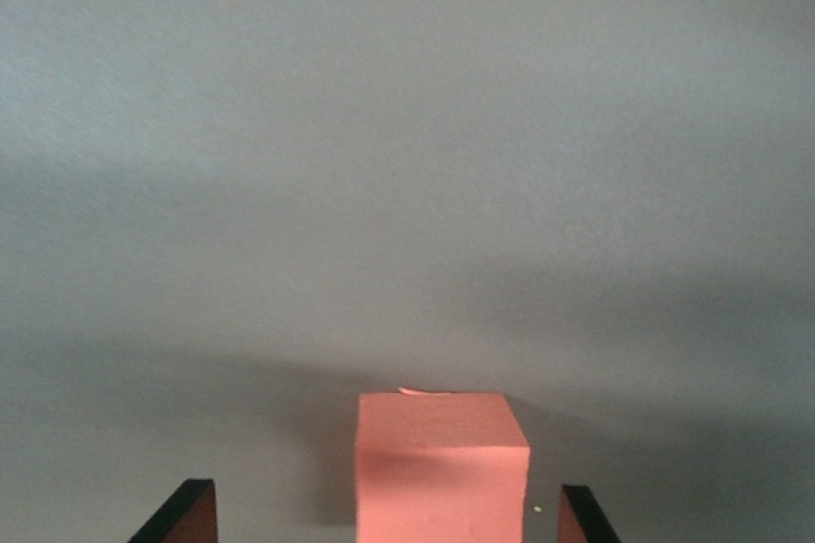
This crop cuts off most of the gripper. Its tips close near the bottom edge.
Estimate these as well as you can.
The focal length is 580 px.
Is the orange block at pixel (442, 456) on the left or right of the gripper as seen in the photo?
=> right
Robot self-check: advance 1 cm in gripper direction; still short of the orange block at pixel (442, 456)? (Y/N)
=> Y
